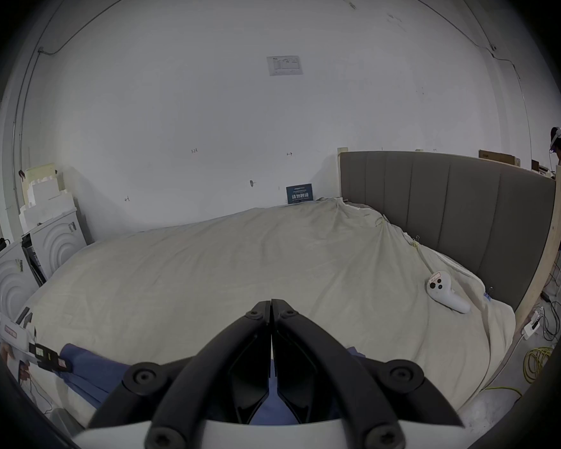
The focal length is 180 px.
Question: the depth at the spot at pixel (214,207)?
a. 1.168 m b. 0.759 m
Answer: a

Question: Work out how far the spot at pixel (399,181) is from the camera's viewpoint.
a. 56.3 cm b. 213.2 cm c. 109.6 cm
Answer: a

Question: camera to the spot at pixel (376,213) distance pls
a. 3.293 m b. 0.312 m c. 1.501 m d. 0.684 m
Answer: d

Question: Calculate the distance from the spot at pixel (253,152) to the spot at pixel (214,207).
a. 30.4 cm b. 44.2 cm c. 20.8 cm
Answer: b

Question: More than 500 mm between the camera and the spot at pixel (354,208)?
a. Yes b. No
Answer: a

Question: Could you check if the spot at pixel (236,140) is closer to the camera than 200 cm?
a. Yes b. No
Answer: a

